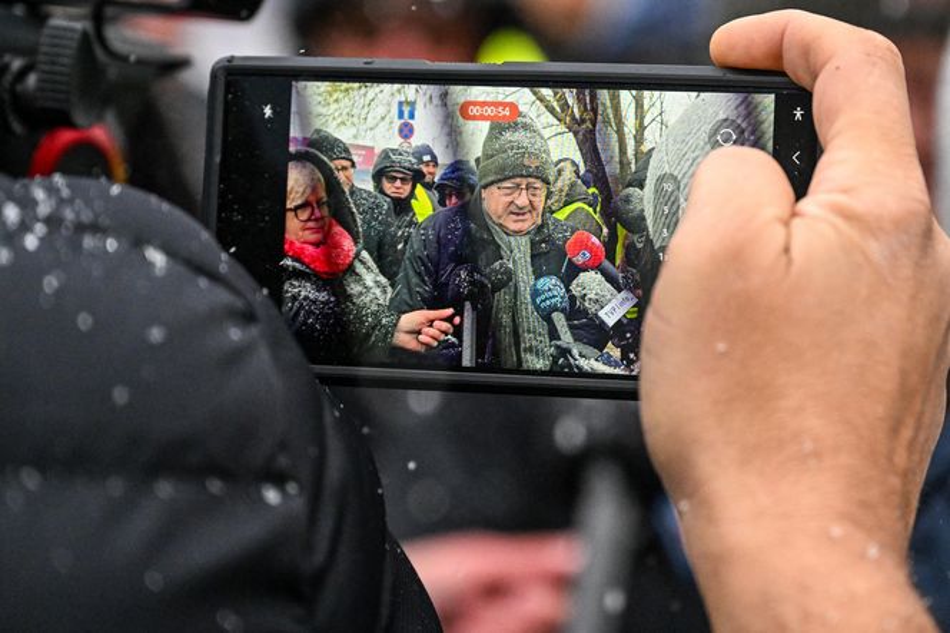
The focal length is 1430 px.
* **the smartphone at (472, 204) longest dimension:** 16.0 centimetres.
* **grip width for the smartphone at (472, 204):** 8.6 centimetres.
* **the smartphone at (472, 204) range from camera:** 38.1 centimetres.
